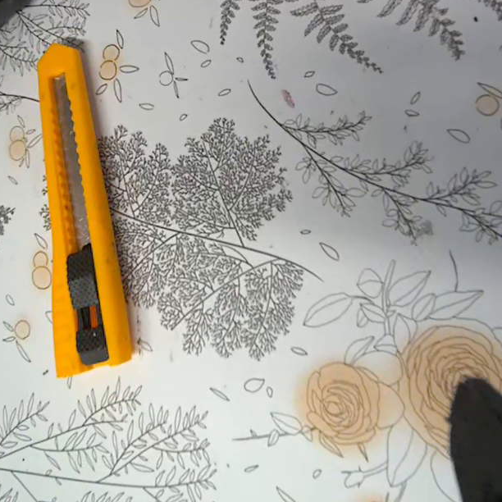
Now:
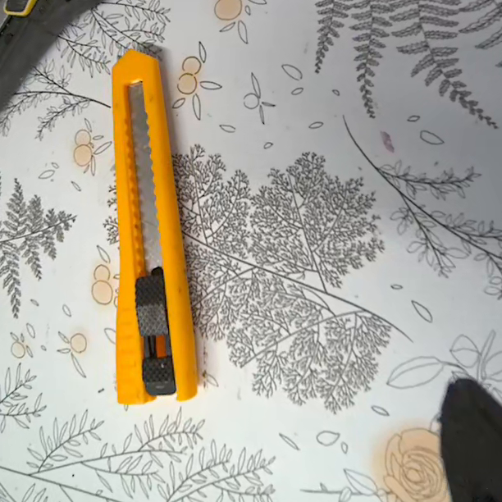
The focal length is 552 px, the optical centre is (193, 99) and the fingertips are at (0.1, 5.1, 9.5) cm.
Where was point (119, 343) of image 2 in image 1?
[55, 320]
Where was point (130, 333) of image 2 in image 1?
[63, 308]
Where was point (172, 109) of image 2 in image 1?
[95, 95]
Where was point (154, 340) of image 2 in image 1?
[86, 312]
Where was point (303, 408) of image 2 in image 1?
[229, 359]
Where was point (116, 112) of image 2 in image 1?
[43, 104]
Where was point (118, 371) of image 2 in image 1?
[55, 347]
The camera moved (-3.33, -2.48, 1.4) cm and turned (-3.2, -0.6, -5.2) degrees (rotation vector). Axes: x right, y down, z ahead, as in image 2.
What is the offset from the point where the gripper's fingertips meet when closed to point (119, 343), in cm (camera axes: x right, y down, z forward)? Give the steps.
Same point in image 1: (55, 320)
Lens distortion: small
Without the rotation = (55, 320) rotated by (3.2, 0.6, 5.2) degrees = (46, 272)
Shift in x = 46 - 119 = -73 px
Pixels from centre = 46 - 193 = -147 px
Depth = (focal length × move right - pixels from centre × move ahead) / shift = (552 × (-3.33) - (-147) × 1.4) / (-73) = (-1838.16 - (-205.8)) / (-73) = -1632.36 / (-73) = 22.4 cm
Right of the camera ≈ -3.0 cm
Down from the camera ≈ 9.2 cm
Offset = (right, down, depth) - fingertips = (-3.0, 9.2, 22.4) - (0.1, 5.1, 9.5) = (-3.1, 4.1, 12.9) cm
Between the fingers? no
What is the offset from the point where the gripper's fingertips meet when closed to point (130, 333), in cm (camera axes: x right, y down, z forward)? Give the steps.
Same point in image 1: (63, 308)
Lens distortion: small
Without the rotation = (63, 308) rotated by (3.2, 0.6, 5.2) degrees = (55, 261)
Shift in x = 55 - 130 = -75 px
Pixels from centre = 55 - 193 = -138 px
Depth = (focal length × move right - pixels from centre × move ahead) / shift = (552 × (-3.33) - (-138) × 1.4) / (-75) = (-1838.16 - (-193.2)) / (-75) = -1644.96 / (-75) = 21.9 cm
Right of the camera ≈ -2.5 cm
Down from the camera ≈ 8.7 cm
Offset = (right, down, depth) - fingertips = (-2.5, 8.7, 21.9) - (0.1, 5.1, 9.5) = (-2.6, 3.6, 12.4) cm
Between the fingers? no
